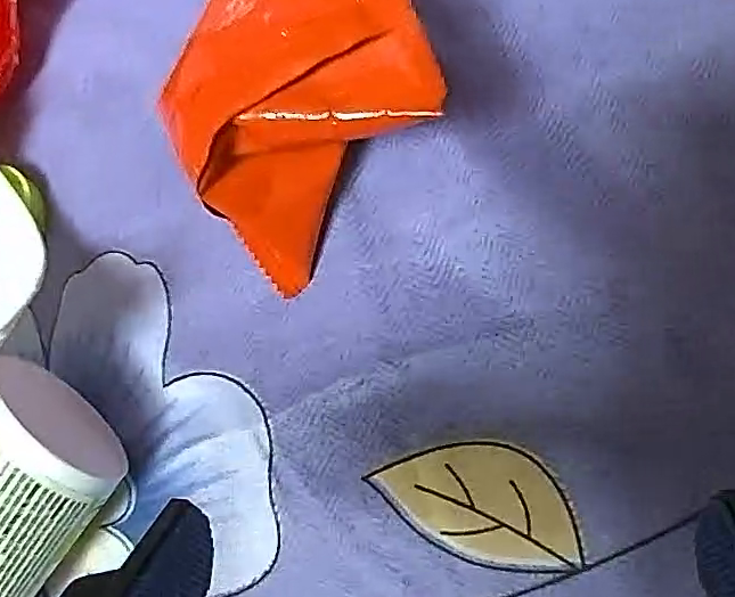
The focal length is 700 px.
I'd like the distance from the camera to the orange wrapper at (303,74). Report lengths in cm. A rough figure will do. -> 15 centimetres
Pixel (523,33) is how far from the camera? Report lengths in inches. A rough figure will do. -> 7 inches
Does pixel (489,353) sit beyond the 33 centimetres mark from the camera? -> no
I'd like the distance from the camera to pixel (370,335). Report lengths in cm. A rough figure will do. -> 18 centimetres
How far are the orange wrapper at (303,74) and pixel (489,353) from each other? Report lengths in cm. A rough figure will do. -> 8 centimetres
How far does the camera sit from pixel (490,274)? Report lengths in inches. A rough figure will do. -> 7 inches
